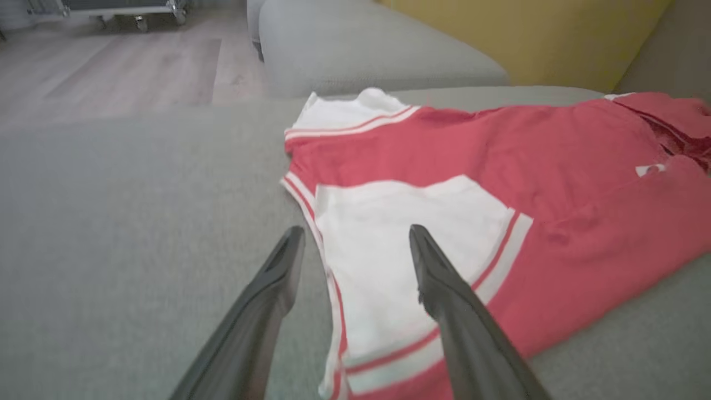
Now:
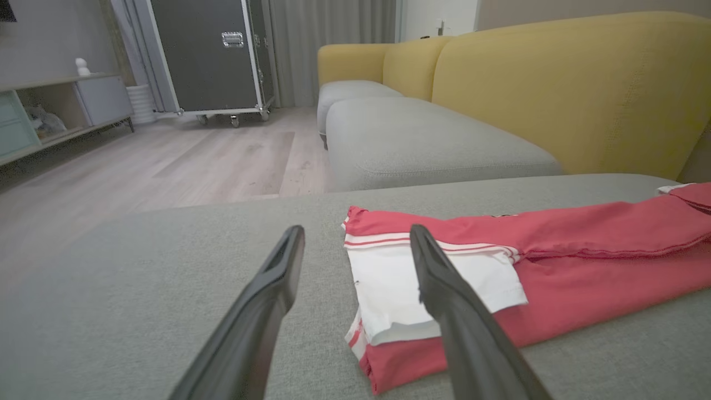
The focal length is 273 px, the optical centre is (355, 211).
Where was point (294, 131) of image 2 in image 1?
[220, 38]
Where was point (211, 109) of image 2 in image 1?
[108, 7]
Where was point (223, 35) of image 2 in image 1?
out of view
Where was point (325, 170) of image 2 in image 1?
[263, 86]
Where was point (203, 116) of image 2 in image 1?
[99, 19]
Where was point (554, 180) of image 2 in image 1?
[508, 88]
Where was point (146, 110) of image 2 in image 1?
[18, 10]
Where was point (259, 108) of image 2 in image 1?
[171, 6]
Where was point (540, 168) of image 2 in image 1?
[492, 80]
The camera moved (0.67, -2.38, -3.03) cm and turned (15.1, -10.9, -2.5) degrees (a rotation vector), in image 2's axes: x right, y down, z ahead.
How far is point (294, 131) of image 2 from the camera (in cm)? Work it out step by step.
Same point in image 1: (220, 38)
Lens distortion: small
With the camera's turn undone = (220, 38) rotated by (-15.1, 10.9, 2.5) degrees = (296, 130)
Disparity in x = 296 - 294 = 2 px, too small to triangulate
Depth by eye ~ 228.1 cm
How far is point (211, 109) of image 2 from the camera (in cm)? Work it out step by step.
Same point in image 1: (108, 7)
Lens distortion: too large to triangulate
Depth by eye ~ 230.2 cm
